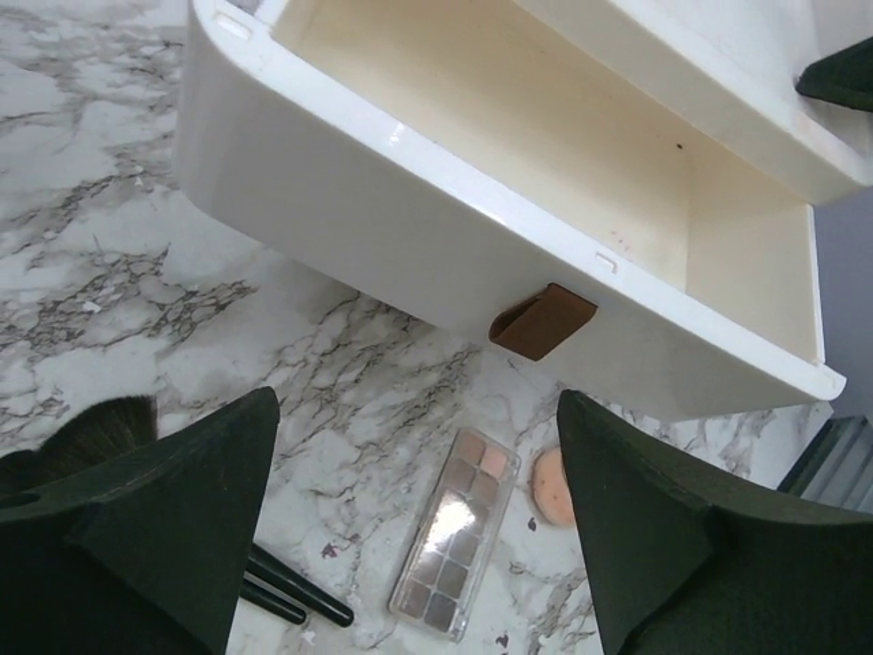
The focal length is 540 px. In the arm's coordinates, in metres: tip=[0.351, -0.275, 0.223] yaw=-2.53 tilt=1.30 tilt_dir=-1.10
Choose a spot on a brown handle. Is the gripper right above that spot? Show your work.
Brown handle: at (543, 321)
Going straight down, the gripper lands at: (271, 482)
Offset right in the image ≈ 0.050 m
Offset up in the image ≈ 0.036 m
Image right, in the arm's axes = (cos(yaw), sin(yaw)) = (cos(-2.53), sin(-2.53)) = (-0.819, -0.574)
Image up, in the arm's axes = (-sin(yaw), cos(yaw)) = (0.574, -0.819)
Move = offset right · image right + offset up · image up = 0.050 · (-0.819, -0.574) + 0.036 · (0.574, -0.819) = (-0.020, -0.058) m
Target = tip + move = (0.351, -0.275) + (-0.020, -0.058) = (0.331, -0.333) m
Length of the move = √((-0.020)² + (-0.058)²) = 0.061 m
Lined up (within 0.02 m)? 0.061 ≥ 0.02, so no
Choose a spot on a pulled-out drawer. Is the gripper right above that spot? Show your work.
Pulled-out drawer: at (409, 219)
Going straight down, the gripper lands at: (271, 482)
Offset right in the image ≈ -0.006 m (as if seen from straight overhead; perspective puts the point's pixel right of the landing spot)
Offset up in the image ≈ 0.054 m
Image right, in the arm's axes = (cos(yaw), sin(yaw)) = (cos(-2.53), sin(-2.53)) = (-0.819, -0.574)
Image up, in the arm's axes = (-sin(yaw), cos(yaw)) = (0.574, -0.819)
Move = offset right · image right + offset up · image up = -0.006 · (-0.819, -0.574) + 0.054 · (0.574, -0.819) = (0.036, -0.041) m
Target = tip + move = (0.351, -0.275) + (0.036, -0.041) = (0.387, -0.316) m
Length of the move = √(0.036² + (-0.041)²) = 0.055 m
Lined up (within 0.02 m)? 0.055 ≥ 0.02, so no
